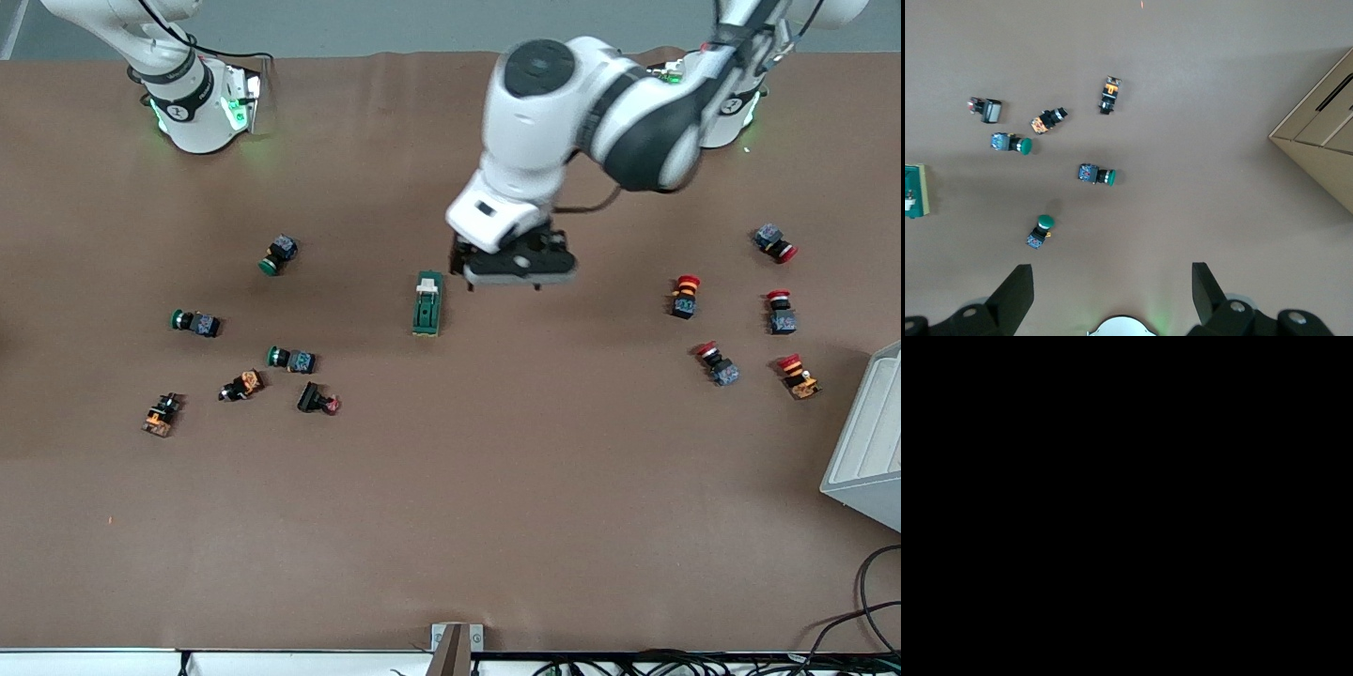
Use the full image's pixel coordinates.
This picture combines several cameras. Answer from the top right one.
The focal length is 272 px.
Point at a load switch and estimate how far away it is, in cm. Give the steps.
Location: (916, 190)
Edge pixels: (918, 165), (918, 217)
Apparent size = 217 - 165 = 52 px
Actual size ≈ 12.2 cm
Depth = focal length · actual size / apparent size = 272 · 12.2 / 52 = 63.8 cm
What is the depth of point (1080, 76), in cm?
57.3
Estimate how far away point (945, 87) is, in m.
0.581
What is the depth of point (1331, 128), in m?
0.438
